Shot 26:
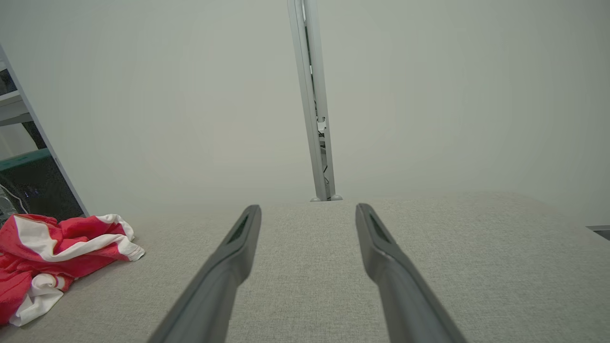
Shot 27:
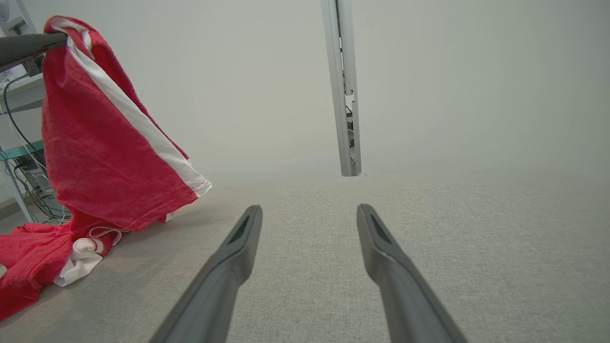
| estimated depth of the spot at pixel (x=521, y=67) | 55.1 centimetres. |
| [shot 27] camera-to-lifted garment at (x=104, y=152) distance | 28.4 centimetres. |
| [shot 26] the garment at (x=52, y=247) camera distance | 30.9 centimetres. |
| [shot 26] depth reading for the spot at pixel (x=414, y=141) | 68.4 centimetres. |
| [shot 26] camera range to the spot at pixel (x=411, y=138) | 68.2 centimetres. |
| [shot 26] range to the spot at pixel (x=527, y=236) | 31.1 centimetres. |
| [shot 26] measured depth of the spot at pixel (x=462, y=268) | 26.9 centimetres. |
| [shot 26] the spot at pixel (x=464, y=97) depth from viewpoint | 62.0 centimetres. |
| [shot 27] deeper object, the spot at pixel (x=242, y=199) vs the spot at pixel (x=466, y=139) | The spot at pixel (x=466, y=139). |
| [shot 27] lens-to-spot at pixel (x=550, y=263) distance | 21.5 centimetres. |
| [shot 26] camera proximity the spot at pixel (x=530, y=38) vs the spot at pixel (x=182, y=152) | The spot at pixel (x=530, y=38). |
